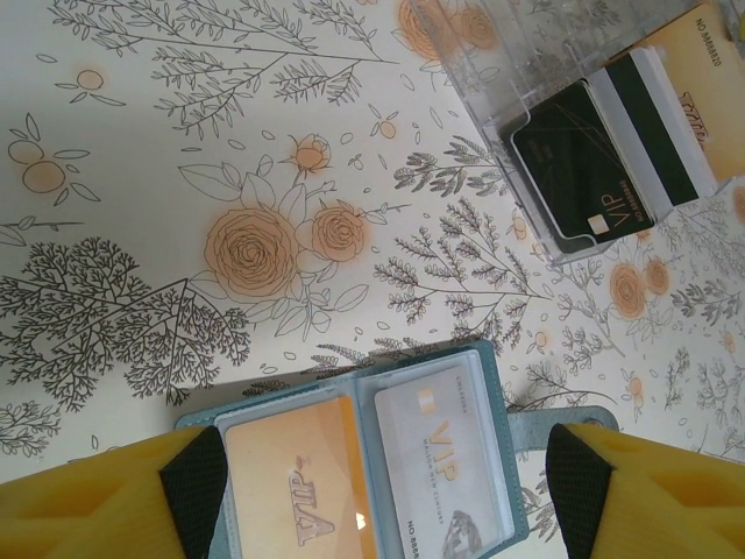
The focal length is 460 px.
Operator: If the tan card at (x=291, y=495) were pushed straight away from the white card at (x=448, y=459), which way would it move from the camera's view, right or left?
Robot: left
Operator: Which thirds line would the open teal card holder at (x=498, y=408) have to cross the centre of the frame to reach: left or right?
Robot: left
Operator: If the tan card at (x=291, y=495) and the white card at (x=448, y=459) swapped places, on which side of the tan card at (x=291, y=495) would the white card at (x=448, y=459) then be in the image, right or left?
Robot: left
